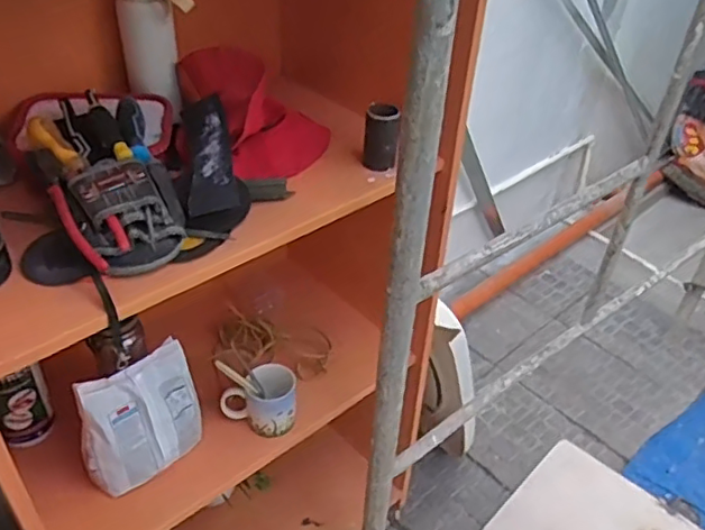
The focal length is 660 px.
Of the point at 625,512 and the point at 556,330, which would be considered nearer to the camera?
the point at 625,512

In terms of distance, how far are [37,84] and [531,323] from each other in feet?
5.063

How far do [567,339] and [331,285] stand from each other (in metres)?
0.513

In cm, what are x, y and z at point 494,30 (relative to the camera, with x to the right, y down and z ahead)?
(39.3, -64.7, 182.5)

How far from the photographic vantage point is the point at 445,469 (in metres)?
1.631

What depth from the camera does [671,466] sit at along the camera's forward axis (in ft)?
5.448

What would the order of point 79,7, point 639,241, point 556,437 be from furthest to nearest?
point 639,241 > point 556,437 > point 79,7

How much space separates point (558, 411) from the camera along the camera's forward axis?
5.891ft

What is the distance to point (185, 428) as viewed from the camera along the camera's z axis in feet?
3.368

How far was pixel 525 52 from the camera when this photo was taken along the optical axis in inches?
76.18

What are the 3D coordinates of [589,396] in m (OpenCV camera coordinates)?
(0.656, 0.364, 1.823)

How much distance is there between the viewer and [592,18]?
1.879 metres

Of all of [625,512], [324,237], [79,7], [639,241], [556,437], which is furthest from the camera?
[639,241]

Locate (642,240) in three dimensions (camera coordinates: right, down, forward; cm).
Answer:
(113.8, -9.5, 258.9)

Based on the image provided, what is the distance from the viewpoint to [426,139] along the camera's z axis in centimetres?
69.0

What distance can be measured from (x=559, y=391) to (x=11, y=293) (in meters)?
1.507

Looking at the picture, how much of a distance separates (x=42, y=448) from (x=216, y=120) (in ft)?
1.934

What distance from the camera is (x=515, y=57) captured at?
1.942 m

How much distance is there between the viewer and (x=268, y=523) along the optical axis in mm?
1376

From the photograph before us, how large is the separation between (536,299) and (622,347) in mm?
295

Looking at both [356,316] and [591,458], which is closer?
[356,316]

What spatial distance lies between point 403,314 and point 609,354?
51.15 inches
